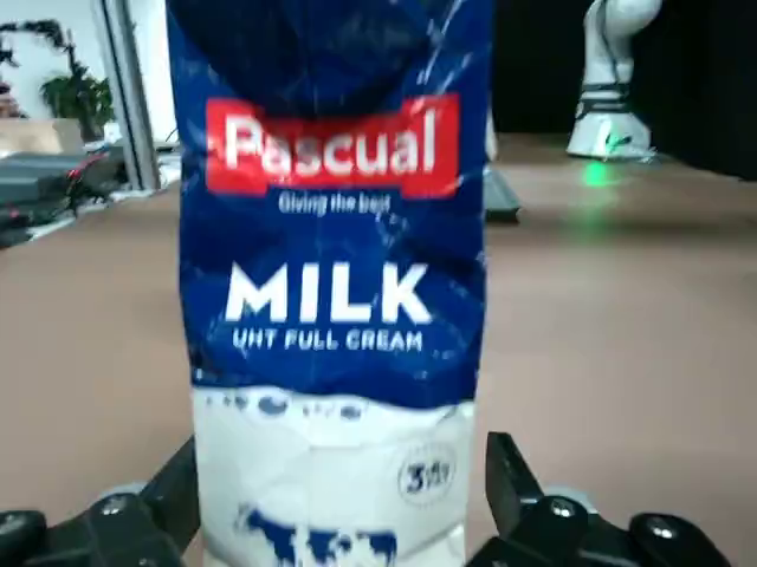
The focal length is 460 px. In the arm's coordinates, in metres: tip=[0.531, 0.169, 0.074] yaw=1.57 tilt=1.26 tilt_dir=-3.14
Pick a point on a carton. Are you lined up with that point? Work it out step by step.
Carton: at (332, 271)
Spot straight below the gripper: below the image
Error right in the image ~ 0.001 m
Error up in the image ~ -0.030 m (as if seen from straight overhead; perspective puts the point's pixel above the landing spot)
Image right, in the arm's axes = (cos(yaw), sin(yaw)) = (cos(1.57), sin(1.57)) = (0.001, 1.000)
Image up, in the arm's axes = (-sin(yaw), cos(yaw)) = (-1.000, 0.001)
Move = error right * image right + error up * image up = 0.001 * (0.001, 1.000) + (-0.030) * (-1.000, 0.001) = (0.030, 0.001) m
Target = tip + move = (0.531, 0.169) + (0.030, 0.001) = (0.561, 0.170) m
Distance to move = sqrt(0.030**2 + 0.001**2) = 0.030 m
Lined up (within 0.02 m)? 0.030 >= 0.02, so no
